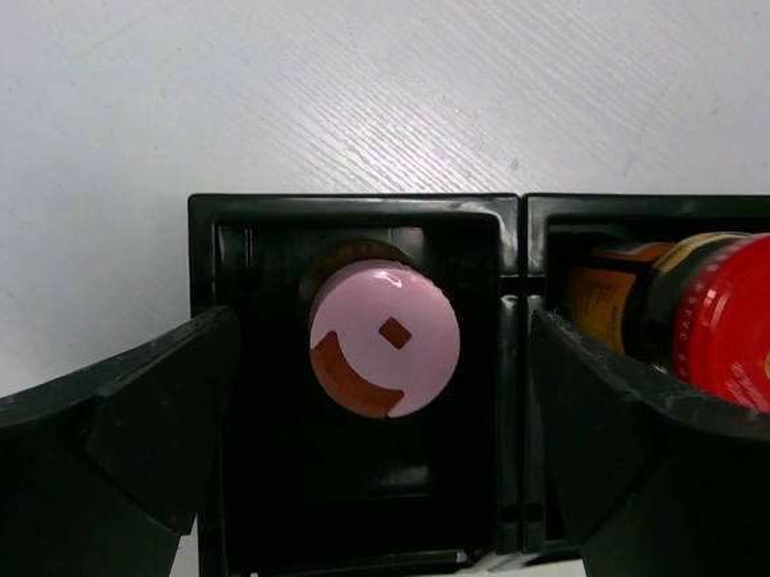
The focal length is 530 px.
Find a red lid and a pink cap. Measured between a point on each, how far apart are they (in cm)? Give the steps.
Red lid: at (757, 321), depth ≈ 14.7 cm
Pink cap: at (386, 339), depth ≈ 16.3 cm
Difference in the image plane ≈ 10.6 cm
Depth difference = 16.3 - 14.7 = 1.6 cm
Distance = √(difference in the image plane² + depth difference²) = √(10.6² + 1.6²) = 10.7 cm
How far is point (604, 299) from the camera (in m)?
0.199
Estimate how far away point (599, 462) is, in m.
0.095
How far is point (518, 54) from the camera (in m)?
0.275
